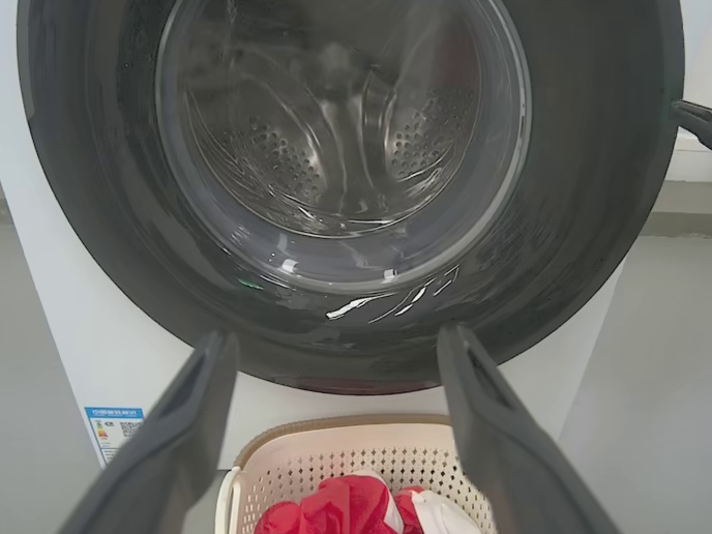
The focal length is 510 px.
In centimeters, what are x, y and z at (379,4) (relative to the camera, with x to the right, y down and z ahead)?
(1.8, -20.2, 38.4)

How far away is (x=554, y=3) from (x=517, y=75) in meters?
0.05

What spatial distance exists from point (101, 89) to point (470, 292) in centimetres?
34.6

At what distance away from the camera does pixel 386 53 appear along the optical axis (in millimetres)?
413

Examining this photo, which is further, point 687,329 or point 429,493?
point 687,329

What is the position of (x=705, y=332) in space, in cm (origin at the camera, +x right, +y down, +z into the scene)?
(65.6, 12.4, 94.6)

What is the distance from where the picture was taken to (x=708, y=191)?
1.41m

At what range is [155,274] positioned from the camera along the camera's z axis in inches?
17.67

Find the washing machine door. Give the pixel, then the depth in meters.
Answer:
(593, 153), 0.384 meters

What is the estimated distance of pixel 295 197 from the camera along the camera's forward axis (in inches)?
19.64

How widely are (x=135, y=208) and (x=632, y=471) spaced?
68.4 cm

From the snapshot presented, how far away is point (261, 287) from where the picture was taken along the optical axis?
19.06 inches

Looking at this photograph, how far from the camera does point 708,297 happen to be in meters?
1.04

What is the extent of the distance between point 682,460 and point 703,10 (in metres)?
0.58

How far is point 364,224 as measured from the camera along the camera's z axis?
508 millimetres

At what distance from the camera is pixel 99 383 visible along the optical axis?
1.856ft

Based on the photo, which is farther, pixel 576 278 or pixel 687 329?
pixel 687 329

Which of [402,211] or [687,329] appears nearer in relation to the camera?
[402,211]
